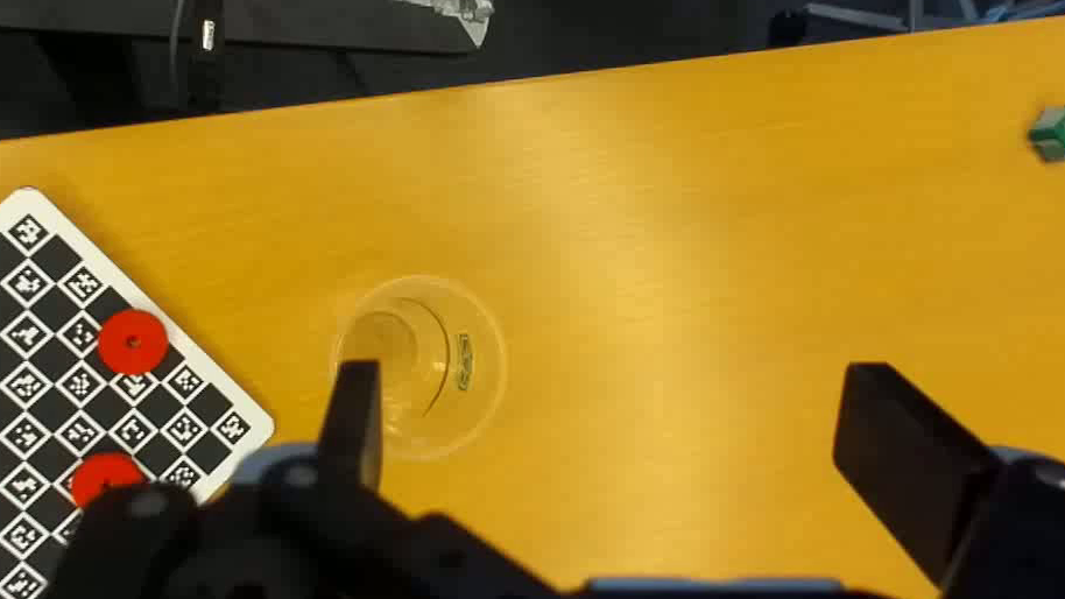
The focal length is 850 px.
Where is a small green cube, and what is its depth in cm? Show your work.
Pixel: (1062, 134)
Edges: (1058, 105), (1064, 161)
Apparent size = √((1064 - 1058)² + (161 - 105)²) = 56 px
Physical size ≈ 4.5 cm
Distance = focal length × physical size / apparent size = 850 × 4.5 / 56 = 68.3 cm
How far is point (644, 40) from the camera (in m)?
1.570
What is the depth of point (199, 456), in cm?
50.6
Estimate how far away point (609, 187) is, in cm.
59.0
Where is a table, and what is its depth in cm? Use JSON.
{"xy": [606, 403], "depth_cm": 58.9}
